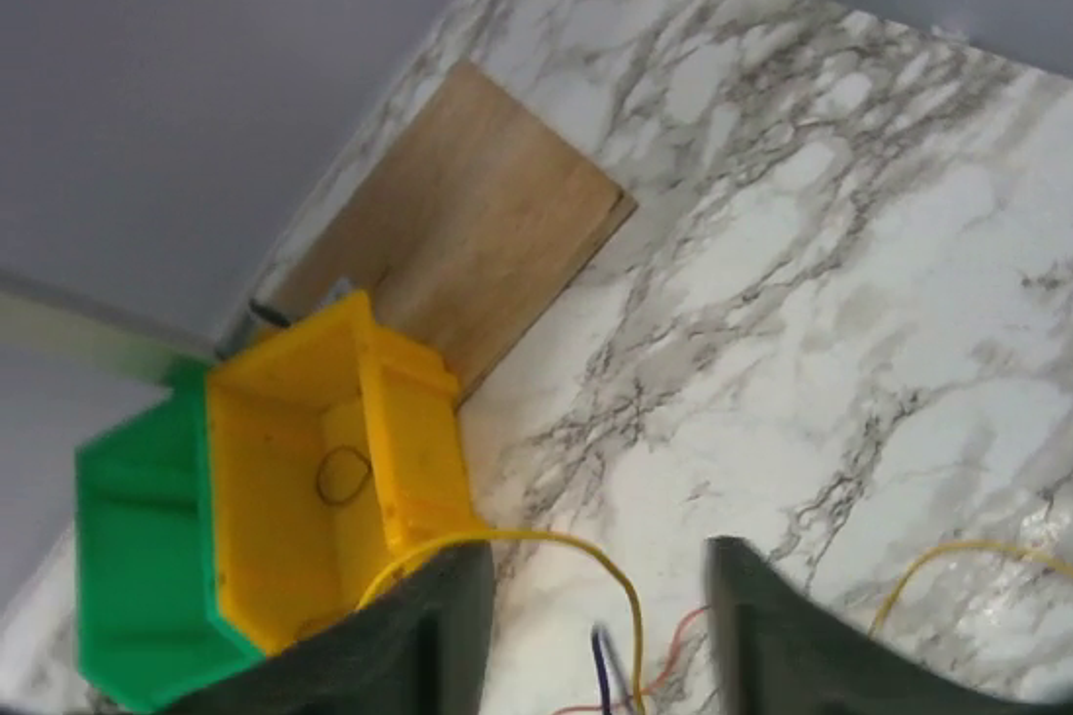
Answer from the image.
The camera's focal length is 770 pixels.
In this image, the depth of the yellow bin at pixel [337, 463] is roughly forty-eight centimetres.
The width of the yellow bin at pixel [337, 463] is fifteen centimetres.
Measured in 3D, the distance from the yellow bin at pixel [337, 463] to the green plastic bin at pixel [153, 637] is fifteen centimetres.
